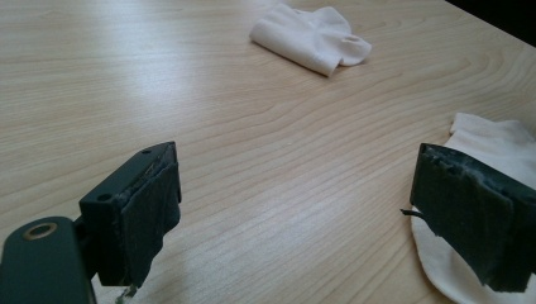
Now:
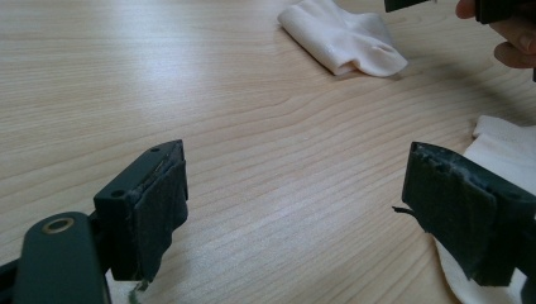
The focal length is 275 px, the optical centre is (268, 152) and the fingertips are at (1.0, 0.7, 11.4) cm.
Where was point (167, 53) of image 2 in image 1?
[156, 69]
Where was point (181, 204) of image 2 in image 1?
[173, 207]
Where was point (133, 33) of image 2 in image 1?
[122, 51]
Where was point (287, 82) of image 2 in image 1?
[271, 91]
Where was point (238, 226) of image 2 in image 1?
[227, 228]
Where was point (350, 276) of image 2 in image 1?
[334, 270]
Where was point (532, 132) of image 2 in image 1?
[505, 127]
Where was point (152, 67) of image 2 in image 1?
[142, 83]
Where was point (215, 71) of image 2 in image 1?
[202, 84]
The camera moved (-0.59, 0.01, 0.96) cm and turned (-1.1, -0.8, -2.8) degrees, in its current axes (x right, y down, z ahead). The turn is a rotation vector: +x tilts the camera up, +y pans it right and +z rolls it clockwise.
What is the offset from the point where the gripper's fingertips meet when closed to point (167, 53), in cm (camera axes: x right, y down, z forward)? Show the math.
Same point in image 1: (156, 69)
Lens distortion: small
Corrected for the turn = (156, 69) rotated by (1.1, 0.8, 2.8) degrees = (164, 58)
Parallax in y = 58 − 53 = 5 px, too small to triangulate
Depth ≈ 18.4 cm
Right of the camera = (x − centre x) × depth / focal length = (167 − 268) × 18.4 / 275 = -6.8 cm
Down from the camera = (y − centre y) × depth / focal length = (53 − 152) × 18.4 / 275 = -6.6 cm
From the fingertips = (right, down, depth) − fingertips = (-6.8, -6.6, 18.4) − (1.0, 0.7, 11.4) = (-7.8, -7.3, 7.0) cm
Between the fingers? no
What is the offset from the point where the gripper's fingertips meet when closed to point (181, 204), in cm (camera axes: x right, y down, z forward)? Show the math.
Same point in image 1: (173, 207)
Lens distortion: small
Corrected for the turn = (173, 207) rotated by (1.1, 0.8, 2.8) degrees = (175, 197)
Parallax in y = 197 − 204 = -7 px, too small to triangulate
Depth ≈ 8.9 cm
Right of the camera = (x − centre x) × depth / focal length = (181 − 268) × 8.9 / 275 = -2.8 cm
Down from the camera = (y − centre y) × depth / focal length = (204 − 152) × 8.9 / 275 = 1.7 cm
From the fingertips = (right, down, depth) − fingertips = (-2.8, 1.7, 8.9) − (1.0, 0.7, 11.4) = (-3.8, 1.0, -2.5) cm
Between the fingers? maybe
